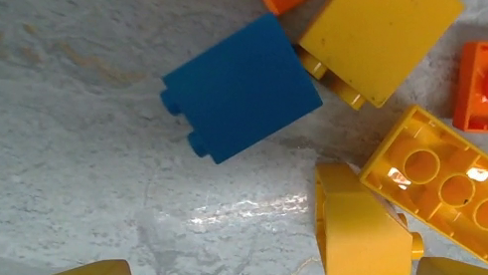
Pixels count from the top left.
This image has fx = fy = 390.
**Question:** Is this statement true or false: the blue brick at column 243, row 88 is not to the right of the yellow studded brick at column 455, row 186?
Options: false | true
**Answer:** true

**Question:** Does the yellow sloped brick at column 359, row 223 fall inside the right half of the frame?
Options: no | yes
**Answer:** yes

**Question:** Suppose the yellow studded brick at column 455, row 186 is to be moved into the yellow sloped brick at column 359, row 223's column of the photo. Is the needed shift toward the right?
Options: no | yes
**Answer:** no

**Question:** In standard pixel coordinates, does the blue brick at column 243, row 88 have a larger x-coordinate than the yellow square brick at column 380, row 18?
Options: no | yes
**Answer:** no

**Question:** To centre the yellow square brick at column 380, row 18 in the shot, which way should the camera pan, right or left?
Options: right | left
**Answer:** right

